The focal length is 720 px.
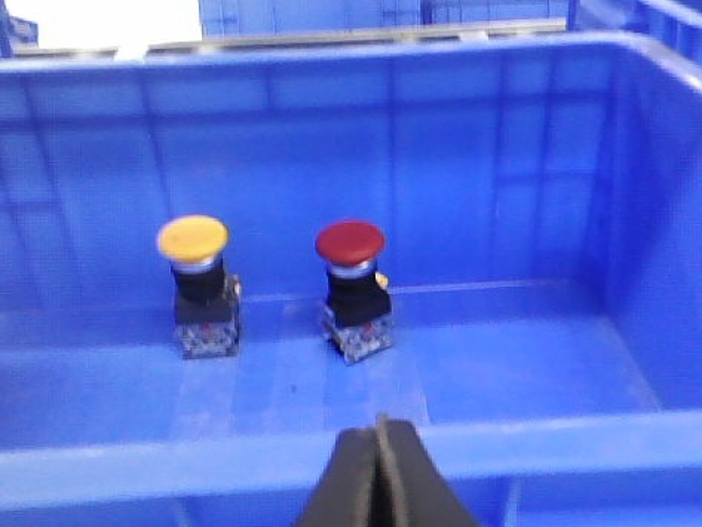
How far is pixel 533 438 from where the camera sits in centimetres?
14.7

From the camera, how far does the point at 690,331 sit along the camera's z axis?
33.1 centimetres

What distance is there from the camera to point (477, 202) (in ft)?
1.44

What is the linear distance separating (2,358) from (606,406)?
1.123 ft

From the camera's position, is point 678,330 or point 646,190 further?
point 646,190

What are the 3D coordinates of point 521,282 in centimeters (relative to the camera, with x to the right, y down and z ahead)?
(11.1, 1.3, 46.7)

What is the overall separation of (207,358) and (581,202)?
24.2cm

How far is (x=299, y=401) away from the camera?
0.39 meters

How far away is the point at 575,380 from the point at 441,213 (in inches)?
5.01

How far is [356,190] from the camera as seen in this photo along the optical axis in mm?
435

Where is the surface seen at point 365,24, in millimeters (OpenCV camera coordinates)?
(23, -361, 1112)

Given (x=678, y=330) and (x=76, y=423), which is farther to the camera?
(x=76, y=423)

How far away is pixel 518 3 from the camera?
1.25 m

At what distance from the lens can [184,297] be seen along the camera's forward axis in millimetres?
408

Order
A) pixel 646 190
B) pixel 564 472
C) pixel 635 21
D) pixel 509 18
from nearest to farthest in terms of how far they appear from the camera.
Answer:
pixel 564 472, pixel 646 190, pixel 635 21, pixel 509 18

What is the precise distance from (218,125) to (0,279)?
17.4cm

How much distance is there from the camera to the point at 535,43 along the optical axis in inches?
15.59

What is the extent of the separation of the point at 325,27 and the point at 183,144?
0.76 meters

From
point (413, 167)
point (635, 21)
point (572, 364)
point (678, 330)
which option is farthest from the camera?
point (635, 21)

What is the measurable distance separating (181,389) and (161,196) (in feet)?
0.38

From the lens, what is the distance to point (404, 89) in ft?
1.33

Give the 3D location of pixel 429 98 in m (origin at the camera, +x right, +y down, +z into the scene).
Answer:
(0.044, -0.092, 0.408)

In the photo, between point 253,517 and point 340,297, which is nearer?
point 253,517
